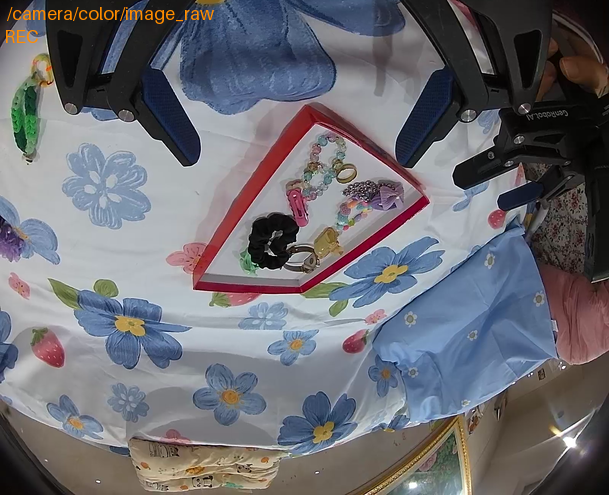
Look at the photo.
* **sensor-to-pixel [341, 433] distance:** 20.7 inches
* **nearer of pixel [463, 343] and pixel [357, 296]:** pixel [357, 296]
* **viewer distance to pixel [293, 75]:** 4.7 inches
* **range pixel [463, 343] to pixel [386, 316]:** 14.6 inches
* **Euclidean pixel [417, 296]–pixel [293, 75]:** 29.0 inches
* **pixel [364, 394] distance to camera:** 24.7 inches
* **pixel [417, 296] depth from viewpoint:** 26.4 inches
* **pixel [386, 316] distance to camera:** 27.2 inches
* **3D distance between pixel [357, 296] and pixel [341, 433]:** 18.4 inches
